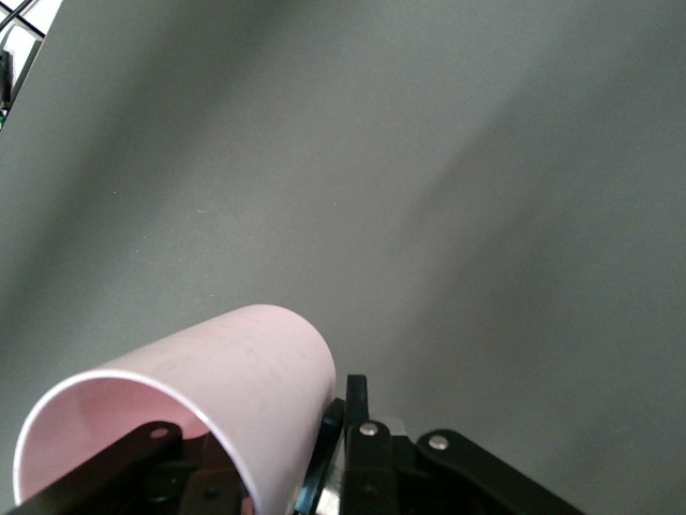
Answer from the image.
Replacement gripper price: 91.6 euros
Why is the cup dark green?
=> It isn't; it's light pink.
At what distance from the camera does the spot at (397, 370) appear, in centimetres? A rough figure will do. Number only.
=> 51
I want to know how far the pink cup @ (252, 366) is from the camera. (in centimetres) A rough figure will do. Number only.
=> 12
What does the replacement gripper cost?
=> The replacement gripper costs 91.6 euros.
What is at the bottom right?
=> A black gripper finger with screws
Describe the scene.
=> A wrist or gripper camera looks over a plain grey surface with soft shadows. At the bottom, black gripper fingers are at a pale, hollow, cup-like object lying tilted, with one finger reaching into its opening. A bright patch with some dark items shows in the top left corner.
